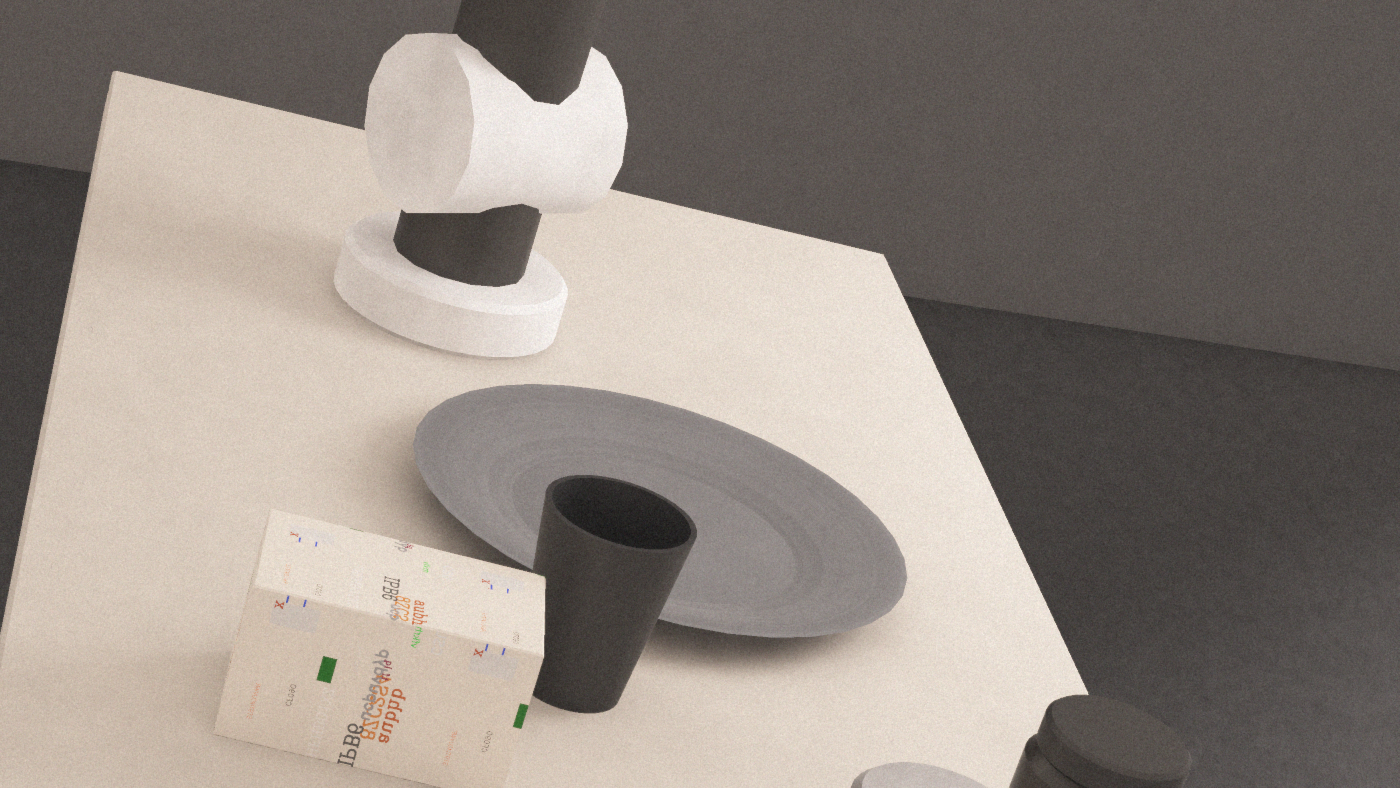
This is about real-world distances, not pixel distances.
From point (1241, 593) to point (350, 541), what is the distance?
2.691 meters

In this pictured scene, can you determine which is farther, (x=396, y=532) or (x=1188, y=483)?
(x=1188, y=483)

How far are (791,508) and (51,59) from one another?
250.7 centimetres

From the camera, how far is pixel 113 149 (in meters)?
1.822

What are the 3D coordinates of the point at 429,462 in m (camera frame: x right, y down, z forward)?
(-0.137, 0.035, 1.502)

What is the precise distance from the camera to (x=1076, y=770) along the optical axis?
1.177 metres

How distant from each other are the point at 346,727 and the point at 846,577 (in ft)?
1.233

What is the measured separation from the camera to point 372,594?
123.5 centimetres

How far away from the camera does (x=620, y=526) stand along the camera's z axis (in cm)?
137.2

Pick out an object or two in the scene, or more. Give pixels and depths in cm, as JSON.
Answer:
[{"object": "plate", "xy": [726, 476], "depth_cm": 162.1}]

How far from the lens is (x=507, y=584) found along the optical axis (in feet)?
4.198

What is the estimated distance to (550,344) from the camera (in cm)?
173.1

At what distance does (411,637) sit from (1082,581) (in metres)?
2.554

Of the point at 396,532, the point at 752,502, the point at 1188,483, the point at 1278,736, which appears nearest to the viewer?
the point at 396,532

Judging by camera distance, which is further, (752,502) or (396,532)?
(752,502)

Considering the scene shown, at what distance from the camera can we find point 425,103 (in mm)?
1654

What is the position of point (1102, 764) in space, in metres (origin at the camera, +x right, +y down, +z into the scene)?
(0.159, 0.147, 1.172)

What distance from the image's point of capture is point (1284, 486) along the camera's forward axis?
4225 millimetres
